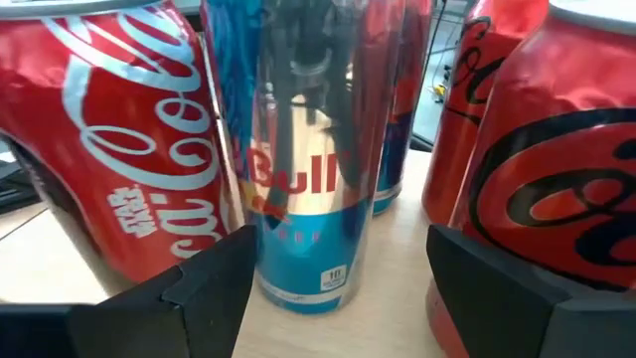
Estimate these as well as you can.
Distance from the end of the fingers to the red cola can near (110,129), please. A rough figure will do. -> Estimated at 3 inches.
